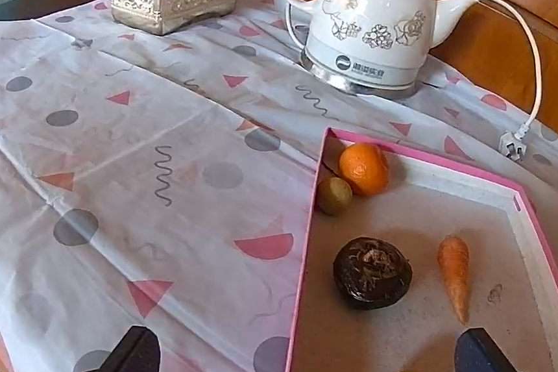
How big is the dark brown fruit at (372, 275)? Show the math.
Actual size: about 4.4 cm
Edges: (346, 244), (395, 302)
Size in the image = sqrt((395 - 346)^2 + (302 - 244)^2) = 76 px
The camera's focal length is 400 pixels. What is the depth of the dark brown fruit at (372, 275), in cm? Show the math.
Depth = focal length * actual size / size in the image = 400 * 4.4 / 76 = 23.2 cm
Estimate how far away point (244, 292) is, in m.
0.220
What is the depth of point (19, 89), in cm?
31.6
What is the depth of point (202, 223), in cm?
25.0
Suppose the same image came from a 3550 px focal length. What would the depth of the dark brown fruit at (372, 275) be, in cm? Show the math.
Depth = focal length * actual size / size in the image = 3550 * 4.4 / 76 = 205.5 cm
